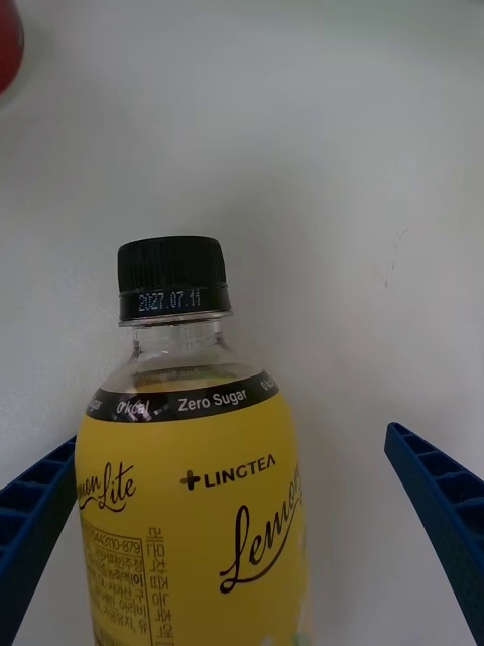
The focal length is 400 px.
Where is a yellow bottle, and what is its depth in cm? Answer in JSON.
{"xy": [192, 505], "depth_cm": 8.6}
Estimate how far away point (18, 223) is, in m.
0.136
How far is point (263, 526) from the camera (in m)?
0.092
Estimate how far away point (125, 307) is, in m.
0.105
